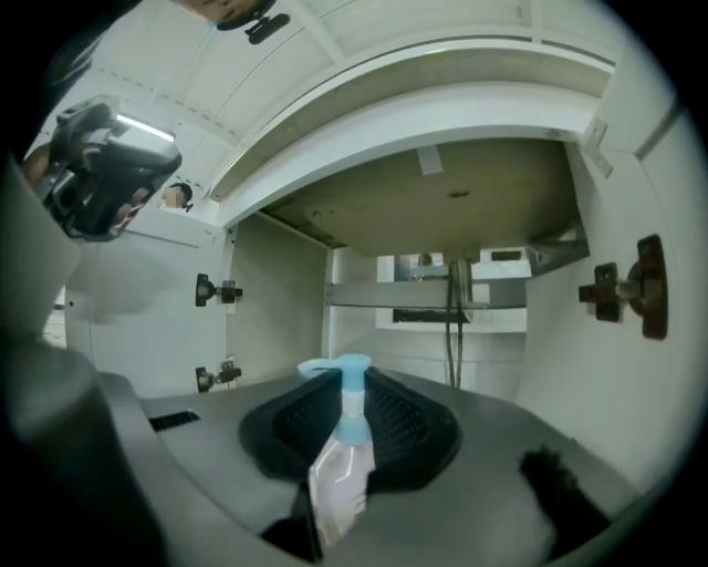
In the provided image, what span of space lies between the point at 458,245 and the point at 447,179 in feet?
0.521

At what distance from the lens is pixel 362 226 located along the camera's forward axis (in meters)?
0.286

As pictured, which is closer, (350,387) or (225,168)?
(350,387)

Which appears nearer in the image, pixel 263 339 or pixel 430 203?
pixel 430 203

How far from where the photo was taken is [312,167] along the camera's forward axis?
0.535ft

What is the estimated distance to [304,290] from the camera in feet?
1.796

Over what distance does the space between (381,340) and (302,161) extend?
0.566m

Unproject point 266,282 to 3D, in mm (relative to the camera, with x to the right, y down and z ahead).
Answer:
(-242, -4, 414)

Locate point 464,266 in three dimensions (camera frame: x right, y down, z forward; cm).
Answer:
(20.9, -3.5, 29.1)

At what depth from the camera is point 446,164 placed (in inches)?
5.85

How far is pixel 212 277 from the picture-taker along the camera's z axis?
0.882 feet

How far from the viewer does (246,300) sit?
360 millimetres

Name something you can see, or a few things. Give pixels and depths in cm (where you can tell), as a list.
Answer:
- pale pink pump bottle (339, 483)
- drain pipe (462, 281): 29.5 cm

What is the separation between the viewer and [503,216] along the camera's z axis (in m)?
0.190

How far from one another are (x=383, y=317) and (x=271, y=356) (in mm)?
422

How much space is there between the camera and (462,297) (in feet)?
0.966

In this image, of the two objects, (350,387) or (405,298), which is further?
(405,298)

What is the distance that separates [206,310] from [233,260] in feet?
0.424
